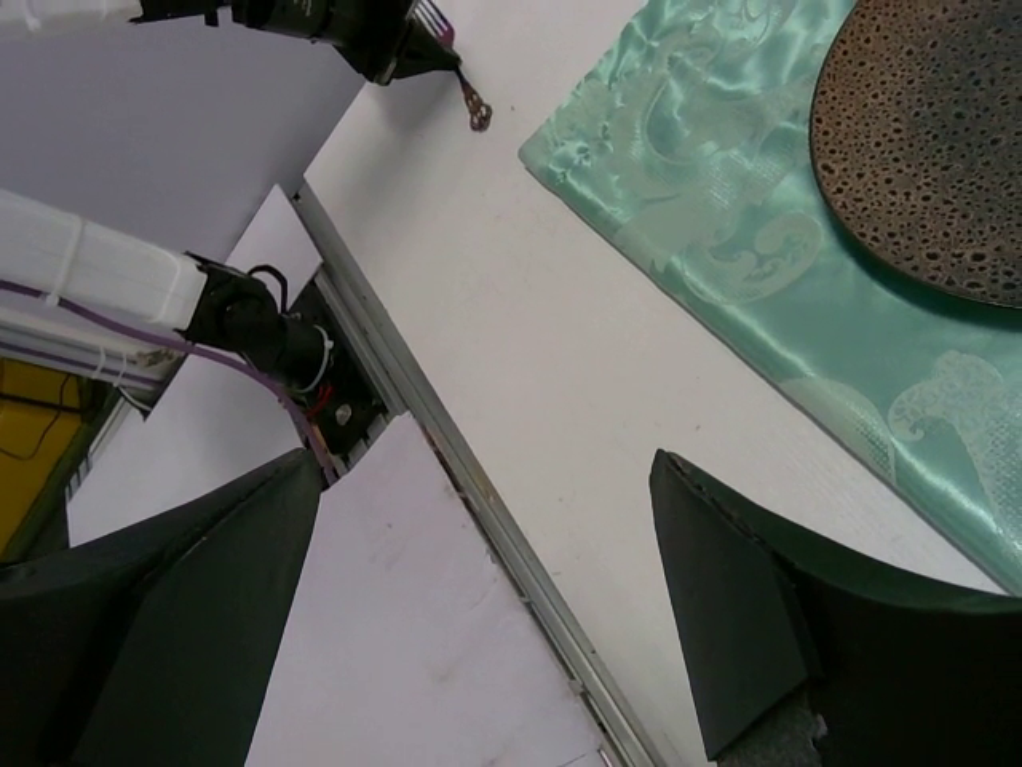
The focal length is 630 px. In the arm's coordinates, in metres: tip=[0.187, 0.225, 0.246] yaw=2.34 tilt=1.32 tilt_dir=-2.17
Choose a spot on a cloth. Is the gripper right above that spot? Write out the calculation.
Cloth: pixel (676, 147)
Going straight down, the gripper lands at: (769, 553)
Offset right in the picture ≈ -0.022 m
Offset up in the picture ≈ 0.266 m
Picture right, in the arm's axes = (cos(yaw), sin(yaw)) = (cos(2.34), sin(2.34)) = (-0.696, 0.718)
Picture up, in the arm's axes = (-sin(yaw), cos(yaw)) = (-0.718, -0.696)
Move = offset right * picture right + offset up * picture up = -0.022 * (-0.696, 0.718) + 0.266 * (-0.718, -0.696) = (-0.176, -0.201) m
Target = tip + move = (0.187, 0.225) + (-0.176, -0.201) = (0.011, 0.024) m
Distance to move = sqrt((-0.176)^2 + (-0.201)^2) = 0.267 m
Lined up (within 0.02 m)? 0.267 >= 0.02, so no
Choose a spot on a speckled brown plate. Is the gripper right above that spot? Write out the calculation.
Speckled brown plate: pixel (917, 103)
Going straight down, the gripper lands at: (769, 553)
Offset right in the picture ≈ 0.110 m
Offset up in the picture ≈ 0.222 m
Picture right, in the arm's axes = (cos(yaw), sin(yaw)) = (cos(2.34), sin(2.34)) = (-0.696, 0.718)
Picture up, in the arm's axes = (-sin(yaw), cos(yaw)) = (-0.718, -0.696)
Move = offset right * picture right + offset up * picture up = 0.110 * (-0.696, 0.718) + 0.222 * (-0.718, -0.696) = (-0.236, -0.076) m
Target = tip + move = (0.187, 0.225) + (-0.236, -0.076) = (-0.049, 0.149) m
Distance to move = sqrt((-0.236)^2 + (-0.076)^2) = 0.248 m
Lined up (within 0.02 m)? 0.248 >= 0.02, so no
